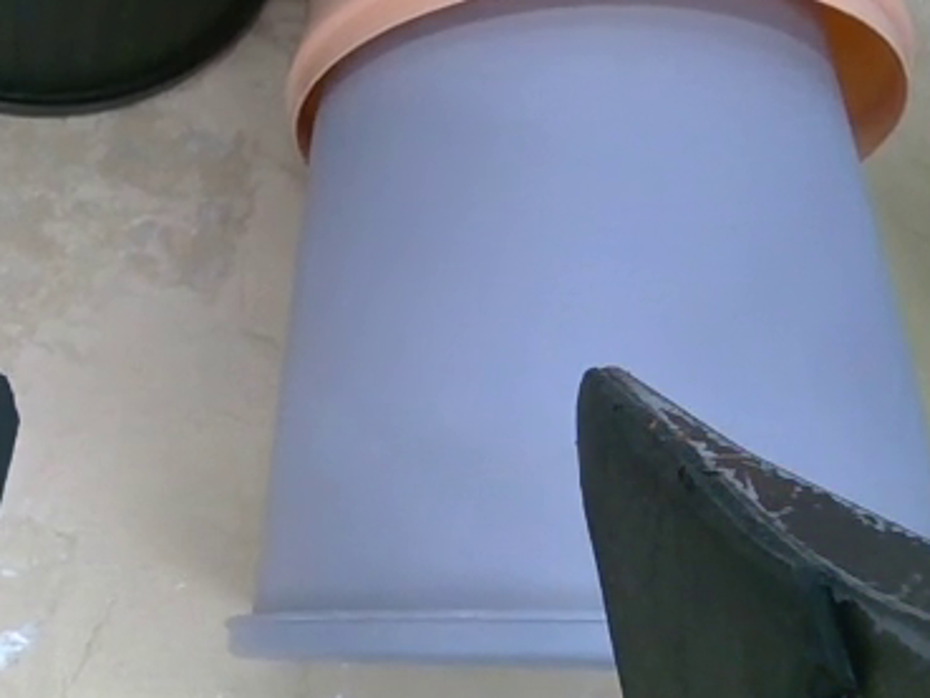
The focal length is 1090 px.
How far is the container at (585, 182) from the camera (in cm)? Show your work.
Actual span: about 19.6 cm
Edge pixels: (457, 9), (609, 664)
Span in the image = sqrt((609 - 457)^2 + (664 - 9)^2) = 672 px
Depth = focal length * actual span / span in the image = 1090 * 19.6 / 672 = 31.8 cm
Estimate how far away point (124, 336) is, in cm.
47.4
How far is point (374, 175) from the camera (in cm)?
34.6
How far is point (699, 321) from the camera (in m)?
0.296
